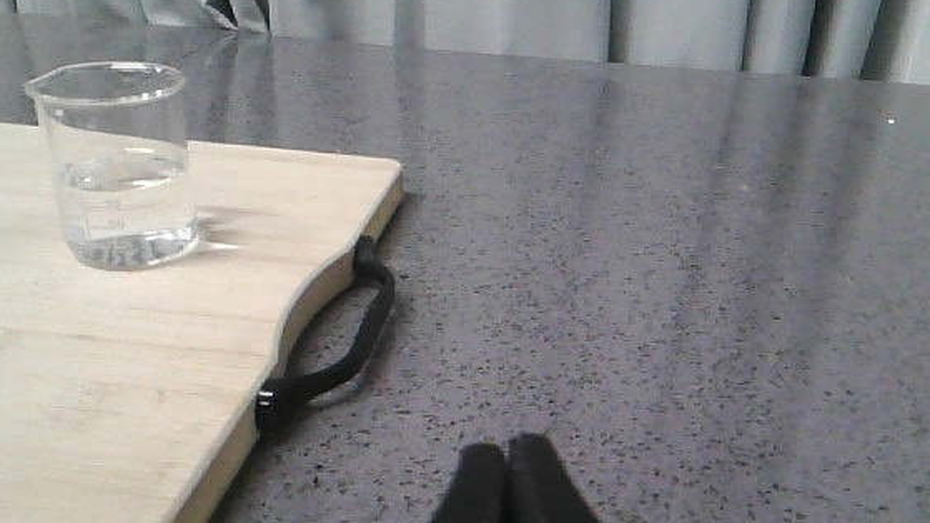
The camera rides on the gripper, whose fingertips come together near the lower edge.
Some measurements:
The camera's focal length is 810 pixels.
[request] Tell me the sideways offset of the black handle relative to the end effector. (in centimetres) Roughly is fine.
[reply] Left 6 centimetres
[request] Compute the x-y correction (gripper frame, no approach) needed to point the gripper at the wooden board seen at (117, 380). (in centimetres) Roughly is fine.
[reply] Left 11 centimetres, down 4 centimetres
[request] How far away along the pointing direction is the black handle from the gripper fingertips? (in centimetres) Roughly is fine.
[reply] 11 centimetres
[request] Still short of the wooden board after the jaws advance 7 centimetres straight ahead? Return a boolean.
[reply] True
